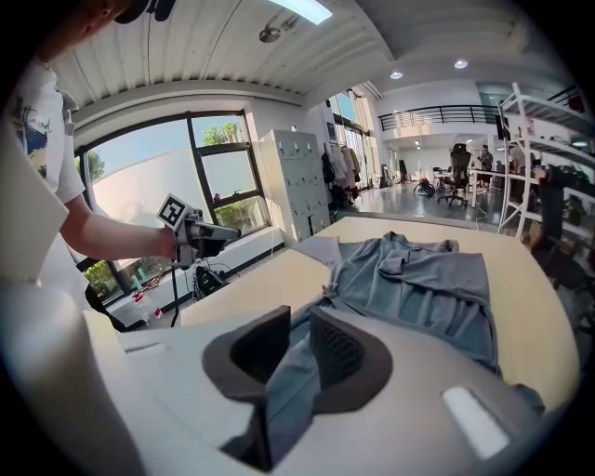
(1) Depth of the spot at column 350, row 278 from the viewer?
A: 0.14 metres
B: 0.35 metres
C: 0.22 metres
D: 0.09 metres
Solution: B
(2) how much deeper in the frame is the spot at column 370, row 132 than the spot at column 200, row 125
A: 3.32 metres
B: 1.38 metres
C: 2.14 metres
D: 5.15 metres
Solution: A
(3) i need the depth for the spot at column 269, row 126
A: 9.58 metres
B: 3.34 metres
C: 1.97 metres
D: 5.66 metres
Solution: C
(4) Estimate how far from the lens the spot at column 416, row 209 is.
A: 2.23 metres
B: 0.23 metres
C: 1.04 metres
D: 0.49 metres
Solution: A
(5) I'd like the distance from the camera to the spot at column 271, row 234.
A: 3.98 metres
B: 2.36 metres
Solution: B
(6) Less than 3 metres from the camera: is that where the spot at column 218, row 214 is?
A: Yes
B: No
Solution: A
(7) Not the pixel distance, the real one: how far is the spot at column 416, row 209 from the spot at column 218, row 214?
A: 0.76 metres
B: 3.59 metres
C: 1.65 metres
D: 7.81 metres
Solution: B
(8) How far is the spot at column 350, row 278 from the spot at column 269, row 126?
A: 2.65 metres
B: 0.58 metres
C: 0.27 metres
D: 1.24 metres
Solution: A
